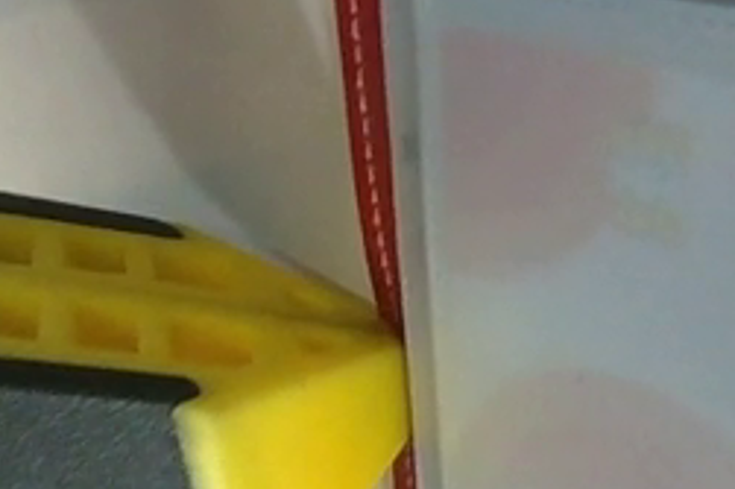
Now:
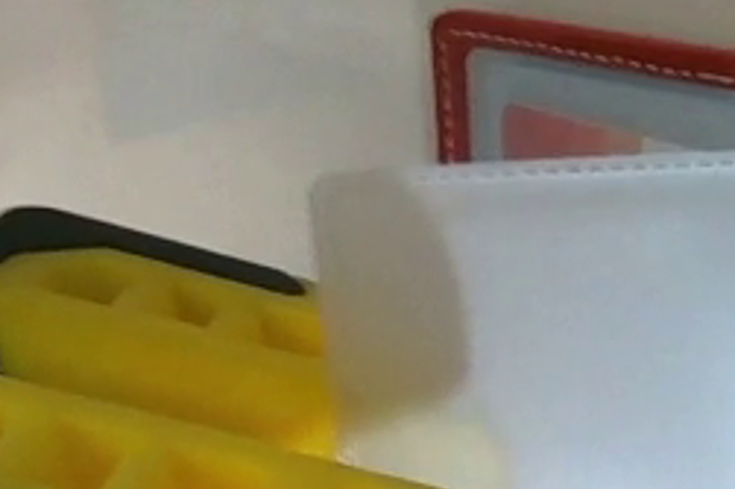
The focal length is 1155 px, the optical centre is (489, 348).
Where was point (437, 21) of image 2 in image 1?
out of view
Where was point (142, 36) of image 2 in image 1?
out of view
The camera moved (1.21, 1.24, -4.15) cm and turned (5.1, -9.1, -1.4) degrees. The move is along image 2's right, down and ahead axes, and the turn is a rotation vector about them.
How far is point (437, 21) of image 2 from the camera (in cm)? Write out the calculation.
Match in image 1: out of view, so can't triangulate
Depth ~ 18.3 cm
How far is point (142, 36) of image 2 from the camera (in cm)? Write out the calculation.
Match in image 1: out of view, so can't triangulate
Depth ~ 29.4 cm
